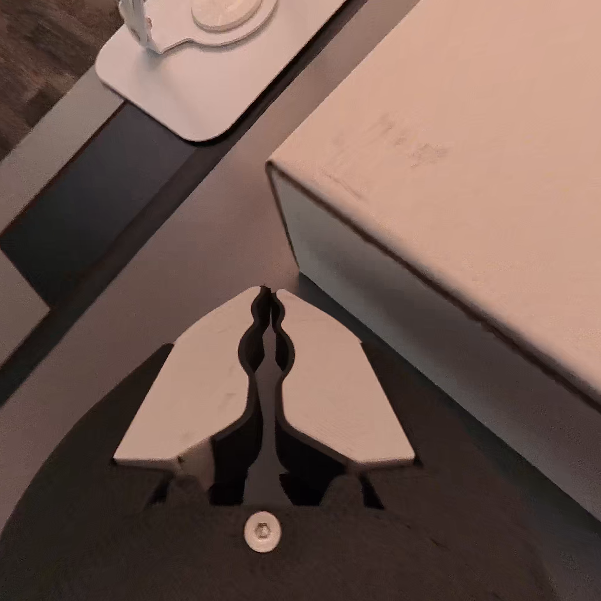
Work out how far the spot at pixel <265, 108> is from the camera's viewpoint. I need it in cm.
Approximately 24.9cm.

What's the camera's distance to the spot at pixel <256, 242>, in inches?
It's about 8.6in away.

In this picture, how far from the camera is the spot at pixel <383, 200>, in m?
The depth is 0.099m.

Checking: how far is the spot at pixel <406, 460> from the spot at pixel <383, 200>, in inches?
About 2.8in, straight-line.

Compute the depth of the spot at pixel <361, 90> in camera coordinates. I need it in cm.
11.1cm.

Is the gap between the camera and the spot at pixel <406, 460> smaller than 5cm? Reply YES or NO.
NO

